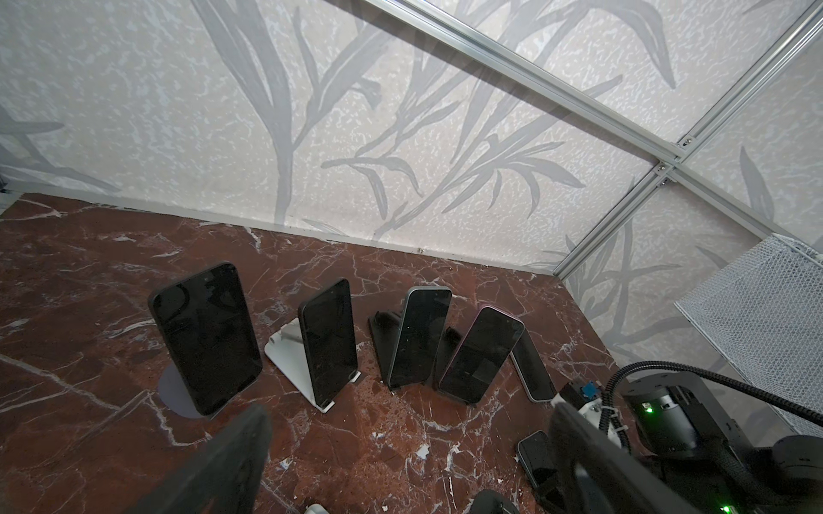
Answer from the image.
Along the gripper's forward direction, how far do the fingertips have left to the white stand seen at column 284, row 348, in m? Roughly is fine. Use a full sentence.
Depth-wise, along the approach, the white stand seen at column 284, row 348 lies in front of the fingers by 0.24 m.
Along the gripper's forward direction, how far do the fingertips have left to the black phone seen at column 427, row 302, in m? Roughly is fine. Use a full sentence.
Depth-wise, along the approach, the black phone seen at column 427, row 302 lies in front of the fingers by 0.26 m.
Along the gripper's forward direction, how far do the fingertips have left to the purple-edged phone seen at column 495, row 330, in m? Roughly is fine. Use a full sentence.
Depth-wise, along the approach, the purple-edged phone seen at column 495, row 330 lies in front of the fingers by 0.26 m.
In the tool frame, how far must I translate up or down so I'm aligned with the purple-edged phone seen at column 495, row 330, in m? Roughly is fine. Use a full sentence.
The TCP, moving up or down in the gripper's frame to center on the purple-edged phone seen at column 495, row 330, needs to go 0.19 m down.
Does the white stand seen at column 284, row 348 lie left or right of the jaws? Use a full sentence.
Relative to my fingers, the white stand seen at column 284, row 348 is on my left.
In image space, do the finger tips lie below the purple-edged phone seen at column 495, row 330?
Yes.
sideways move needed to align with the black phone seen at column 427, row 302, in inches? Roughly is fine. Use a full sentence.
Lining my fingers up with the black phone seen at column 427, row 302 takes a sideways move of 1 in right.
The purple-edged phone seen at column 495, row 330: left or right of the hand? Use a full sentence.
For alignment with the purple-edged phone seen at column 495, row 330, the direction of travel is right.
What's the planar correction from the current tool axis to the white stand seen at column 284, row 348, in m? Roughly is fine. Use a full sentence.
The alignment correction needed for the white stand seen at column 284, row 348 in the gripper's frame is 0.17 m left and 0.19 m down.
